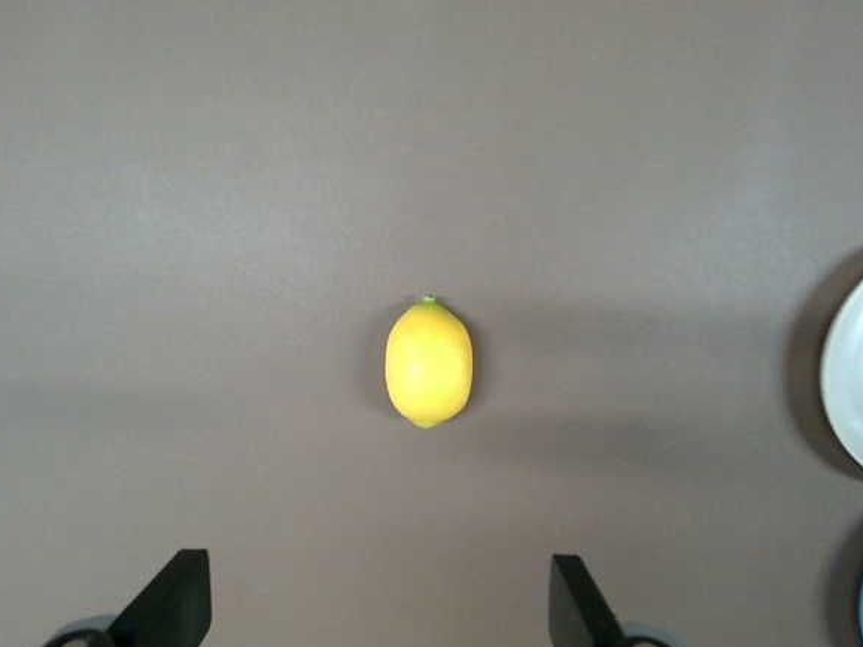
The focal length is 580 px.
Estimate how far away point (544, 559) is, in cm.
47.1
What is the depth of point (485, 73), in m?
0.415
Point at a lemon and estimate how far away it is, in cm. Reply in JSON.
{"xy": [428, 363], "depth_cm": 39.0}
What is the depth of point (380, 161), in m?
0.426
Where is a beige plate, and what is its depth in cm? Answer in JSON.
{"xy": [856, 374], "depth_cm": 43.2}
